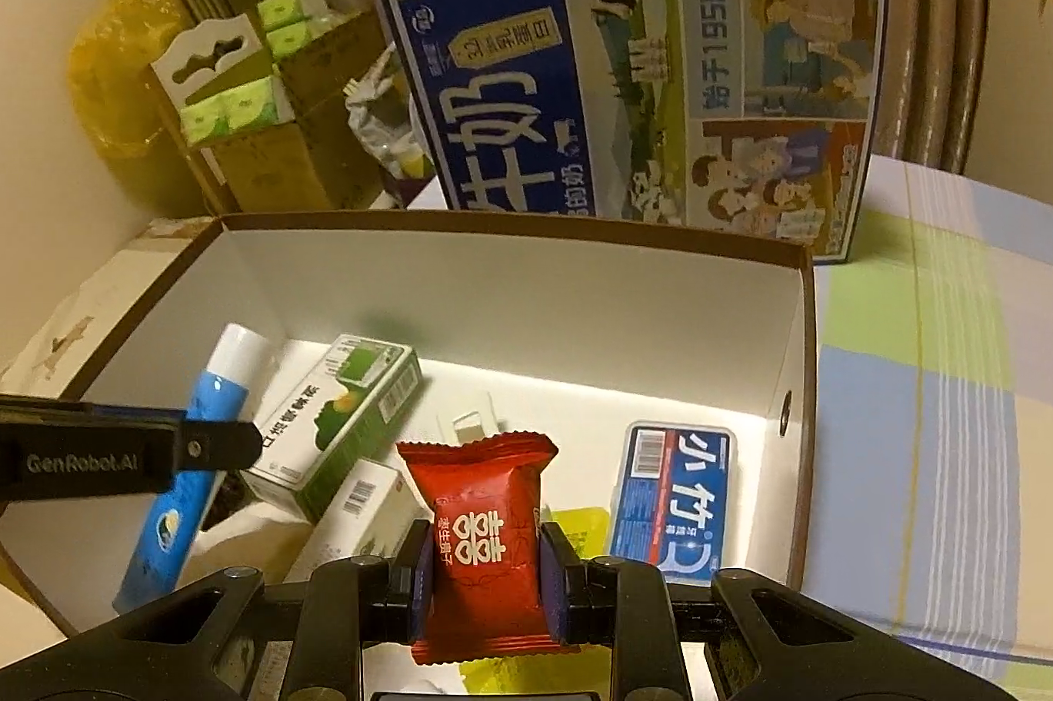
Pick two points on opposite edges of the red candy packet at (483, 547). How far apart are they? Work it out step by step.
Real span ≈ 5.3 cm
Endpoints: (476, 441), (492, 656)
Span in the image = √((492 − 476)² + (656 − 441)²) = 216 px
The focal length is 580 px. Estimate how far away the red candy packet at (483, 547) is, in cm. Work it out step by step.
Distance = focal length × real span / span in the image = 580 × 5.3 / 216 = 14.2 cm
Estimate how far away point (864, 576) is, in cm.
22.5
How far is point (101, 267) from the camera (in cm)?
131.2
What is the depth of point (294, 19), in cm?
107.0
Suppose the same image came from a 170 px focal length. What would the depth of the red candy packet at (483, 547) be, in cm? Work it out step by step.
Distance = focal length × real span / span in the image = 170 × 5.3 / 216 = 4.2 cm
